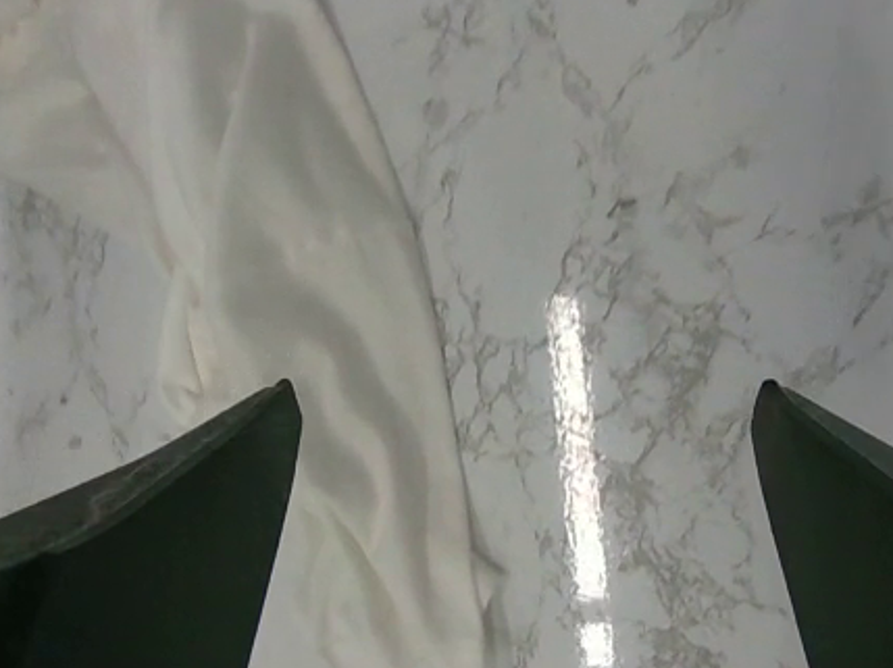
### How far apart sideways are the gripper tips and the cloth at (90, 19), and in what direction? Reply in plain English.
Approximately 22.9 centimetres left.

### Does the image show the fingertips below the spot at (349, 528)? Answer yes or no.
No.

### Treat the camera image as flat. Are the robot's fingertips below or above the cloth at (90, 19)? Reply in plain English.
In the camera image, the robot's fingertips are below the cloth at (90, 19).

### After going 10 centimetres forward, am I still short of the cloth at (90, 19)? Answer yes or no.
Yes

